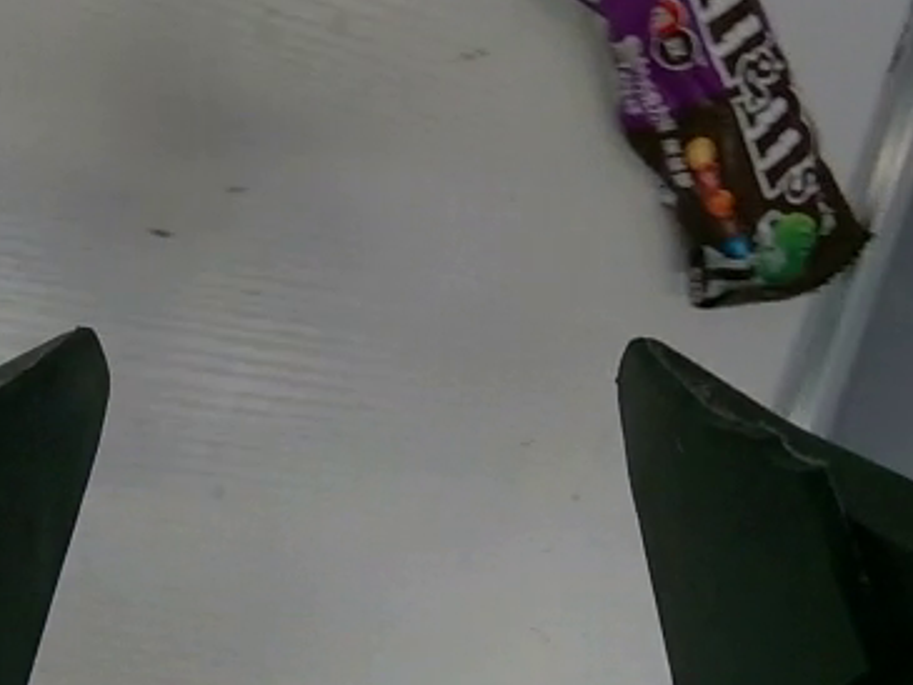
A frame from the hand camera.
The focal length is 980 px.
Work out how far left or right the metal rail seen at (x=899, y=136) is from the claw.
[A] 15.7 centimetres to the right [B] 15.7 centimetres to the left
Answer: [A] 15.7 centimetres to the right
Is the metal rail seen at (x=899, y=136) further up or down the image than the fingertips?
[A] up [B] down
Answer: [A] up
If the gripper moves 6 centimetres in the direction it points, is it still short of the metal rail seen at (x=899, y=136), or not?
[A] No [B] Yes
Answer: [B] Yes
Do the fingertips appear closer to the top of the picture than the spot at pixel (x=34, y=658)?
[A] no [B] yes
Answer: [B] yes
